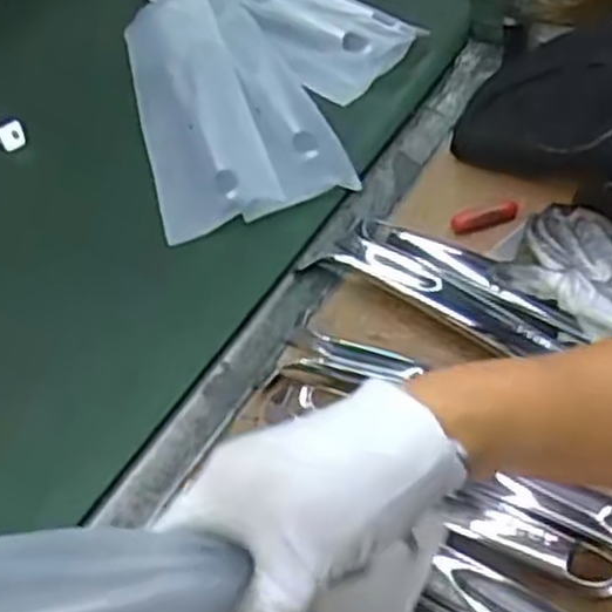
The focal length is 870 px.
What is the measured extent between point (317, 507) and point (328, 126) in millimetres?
455

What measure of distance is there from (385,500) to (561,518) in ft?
0.618

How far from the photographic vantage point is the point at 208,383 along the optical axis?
552 mm

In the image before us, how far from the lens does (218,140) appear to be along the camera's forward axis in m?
0.688

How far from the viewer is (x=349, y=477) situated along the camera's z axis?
1.001ft

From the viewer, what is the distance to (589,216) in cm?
62.3

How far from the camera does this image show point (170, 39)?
2.622 ft

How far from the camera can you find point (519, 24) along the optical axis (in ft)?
2.378

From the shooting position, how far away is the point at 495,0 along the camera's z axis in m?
0.728

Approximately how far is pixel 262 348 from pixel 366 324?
0.071 metres

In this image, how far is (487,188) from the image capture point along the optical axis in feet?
2.210

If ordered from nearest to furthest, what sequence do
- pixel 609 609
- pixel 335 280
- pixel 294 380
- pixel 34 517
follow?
pixel 609 609
pixel 294 380
pixel 335 280
pixel 34 517

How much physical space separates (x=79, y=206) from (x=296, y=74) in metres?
0.226

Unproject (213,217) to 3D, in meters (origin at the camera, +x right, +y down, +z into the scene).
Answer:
(-0.068, -0.065, 0.646)

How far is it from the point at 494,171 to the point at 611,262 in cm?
12.8

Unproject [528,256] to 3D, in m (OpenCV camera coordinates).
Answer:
(0.146, -0.032, 0.586)

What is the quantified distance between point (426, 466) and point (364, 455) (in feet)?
0.074

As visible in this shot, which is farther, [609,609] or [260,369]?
[260,369]

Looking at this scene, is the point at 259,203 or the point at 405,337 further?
the point at 259,203

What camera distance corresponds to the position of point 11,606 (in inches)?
10.68

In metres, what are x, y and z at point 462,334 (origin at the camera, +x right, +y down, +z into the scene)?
(0.098, 0.019, 0.557)

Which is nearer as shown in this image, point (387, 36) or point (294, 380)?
point (294, 380)

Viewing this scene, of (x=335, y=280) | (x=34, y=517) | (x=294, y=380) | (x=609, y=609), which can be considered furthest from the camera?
(x=34, y=517)
